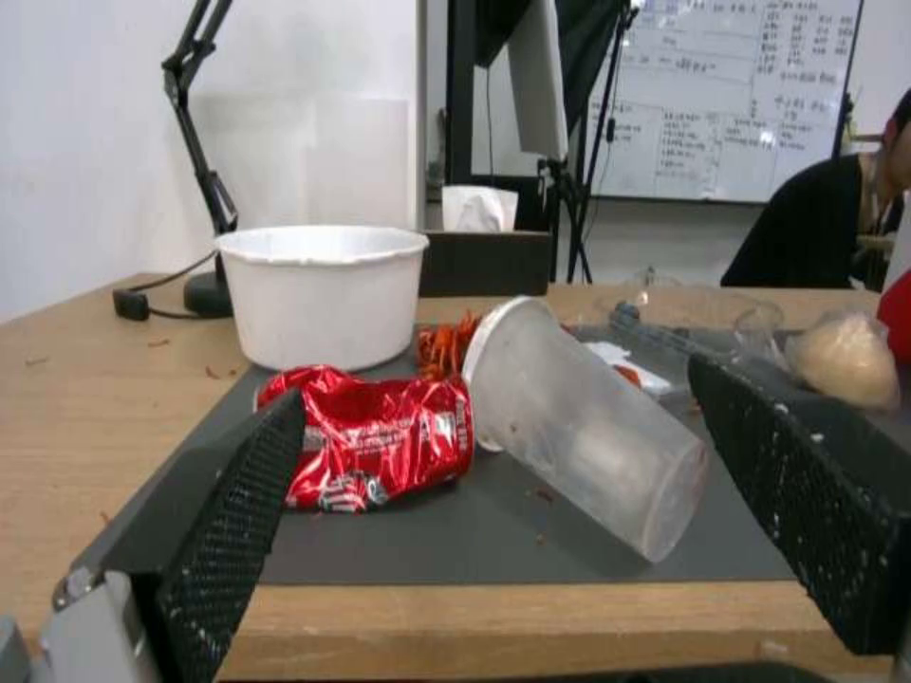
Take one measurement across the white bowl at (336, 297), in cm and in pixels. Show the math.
True size ≈ 18.0 cm
Edges: (232, 297), (417, 297)
Size in the image = 417 - 232 = 185 px
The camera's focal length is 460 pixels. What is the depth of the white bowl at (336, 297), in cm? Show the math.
Depth = focal length × true size / size in the image = 460 × 18.0 / 185 = 44.8 cm
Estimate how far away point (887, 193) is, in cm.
147.9
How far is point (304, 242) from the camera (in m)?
0.590
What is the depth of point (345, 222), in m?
0.784
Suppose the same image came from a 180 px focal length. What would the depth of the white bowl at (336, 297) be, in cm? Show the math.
Depth = focal length × true size / size in the image = 180 × 18.0 / 185 = 17.5 cm
